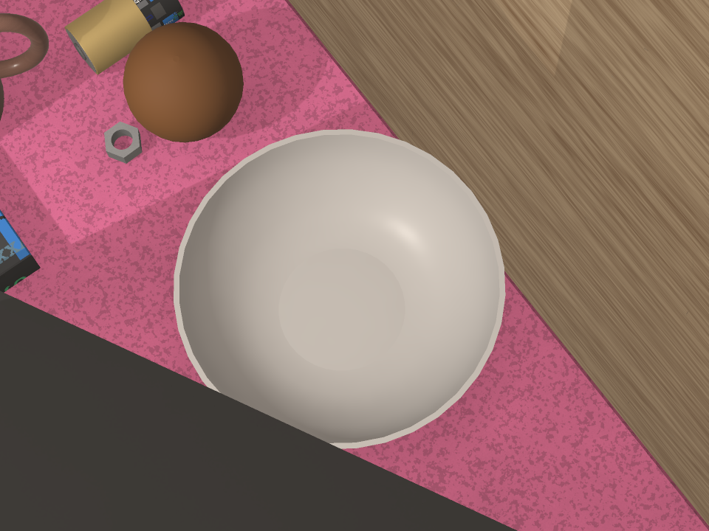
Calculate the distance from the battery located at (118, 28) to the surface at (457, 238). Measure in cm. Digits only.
22.6
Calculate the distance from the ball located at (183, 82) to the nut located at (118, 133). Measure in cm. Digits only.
7.3
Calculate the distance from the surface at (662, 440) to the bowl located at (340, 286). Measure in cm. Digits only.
58.8
